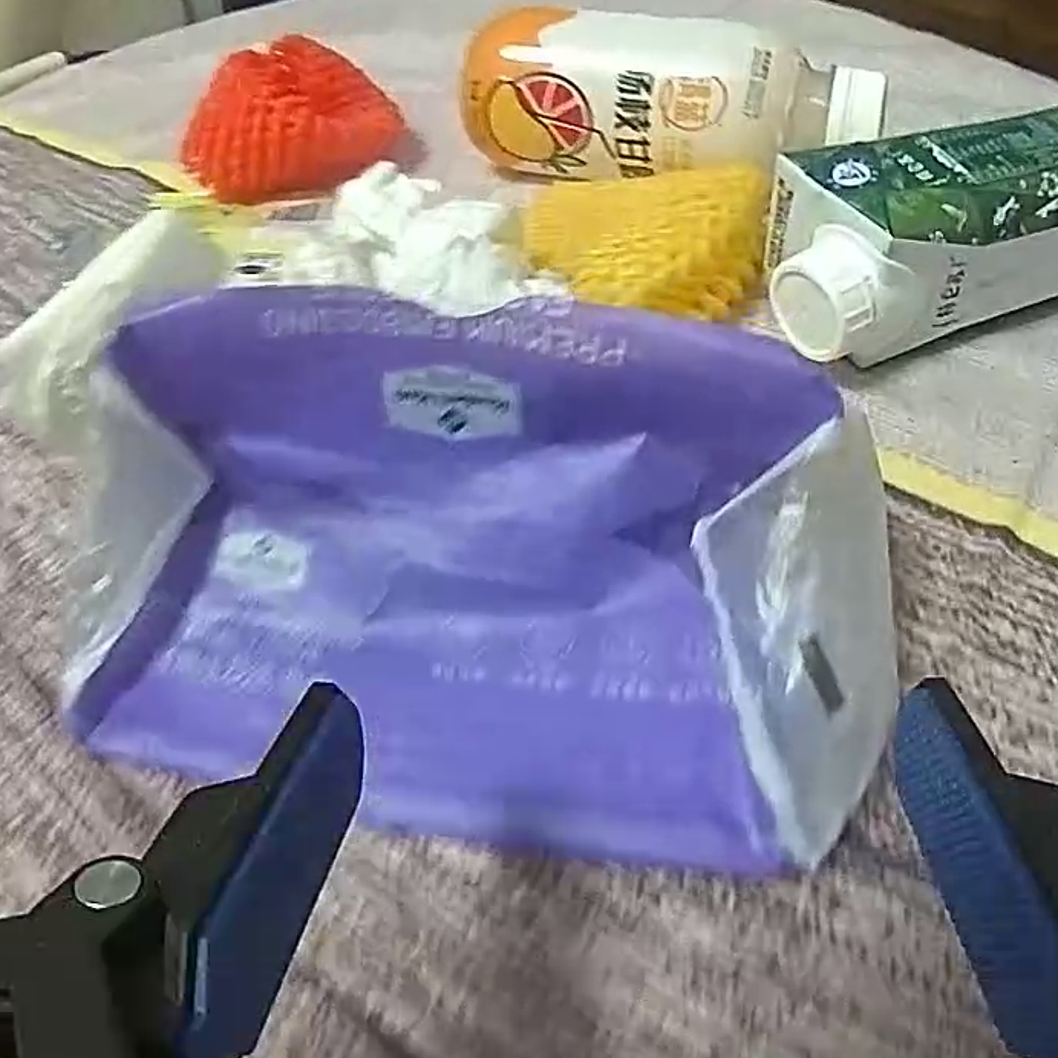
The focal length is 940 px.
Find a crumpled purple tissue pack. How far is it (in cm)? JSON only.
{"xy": [472, 596], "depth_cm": 17.9}
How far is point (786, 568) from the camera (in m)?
0.154
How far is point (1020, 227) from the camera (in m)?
0.231
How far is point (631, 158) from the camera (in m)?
0.298
